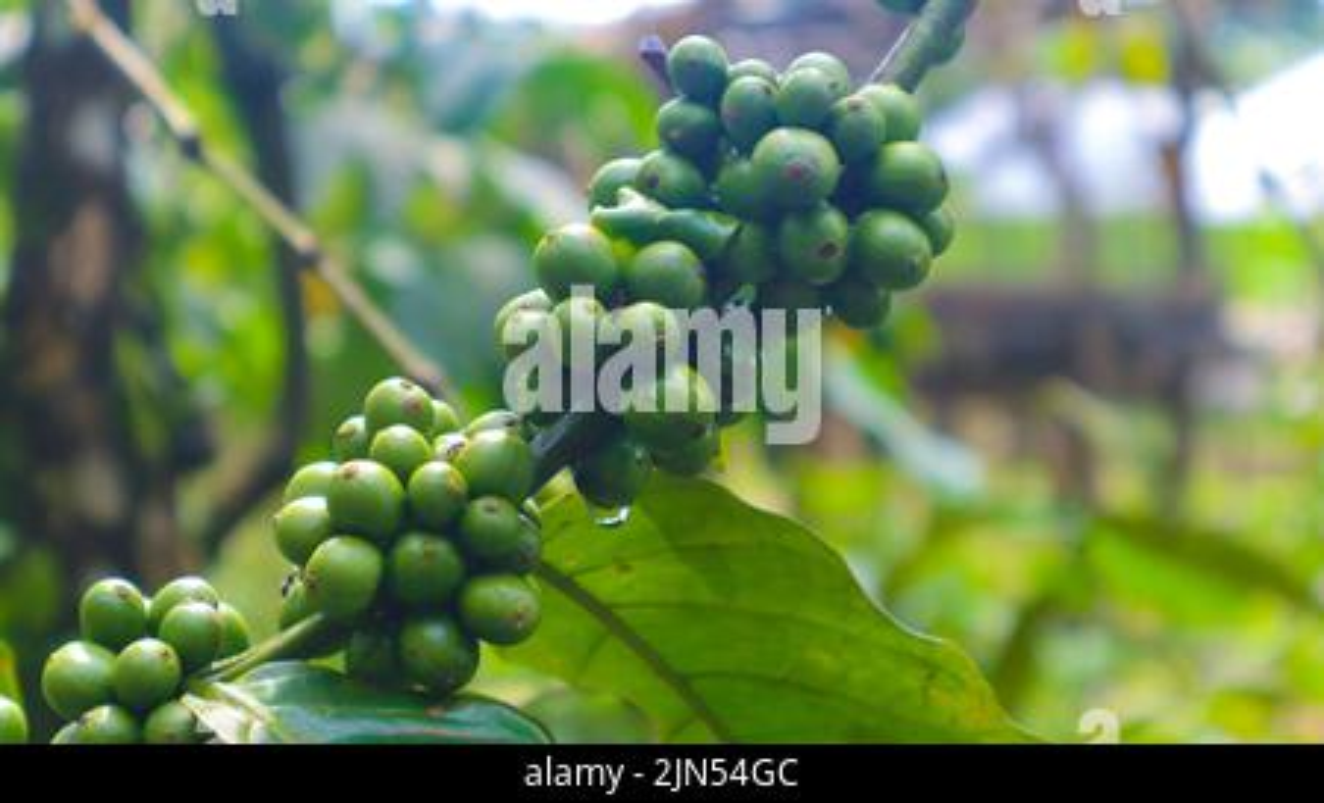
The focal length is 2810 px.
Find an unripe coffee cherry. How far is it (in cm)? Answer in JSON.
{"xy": [575, 260], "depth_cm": 40.9}
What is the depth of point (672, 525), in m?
0.473
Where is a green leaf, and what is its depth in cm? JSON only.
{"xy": [742, 630], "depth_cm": 48.0}
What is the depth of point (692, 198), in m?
0.420
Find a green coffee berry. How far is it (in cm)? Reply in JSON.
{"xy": [795, 166], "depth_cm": 40.7}
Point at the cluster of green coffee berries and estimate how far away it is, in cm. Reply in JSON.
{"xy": [734, 236], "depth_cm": 41.7}
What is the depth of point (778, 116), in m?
0.420
